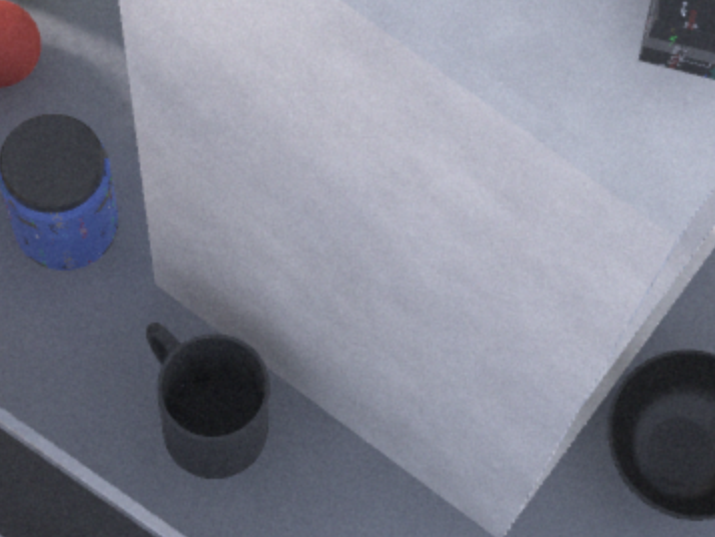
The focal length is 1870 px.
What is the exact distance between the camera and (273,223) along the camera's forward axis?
1128 mm

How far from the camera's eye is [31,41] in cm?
142.8

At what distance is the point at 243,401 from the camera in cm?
138.4

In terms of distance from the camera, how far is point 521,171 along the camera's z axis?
2.769ft

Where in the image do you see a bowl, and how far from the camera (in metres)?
(693, 435), 1.393 metres

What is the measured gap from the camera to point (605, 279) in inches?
34.55
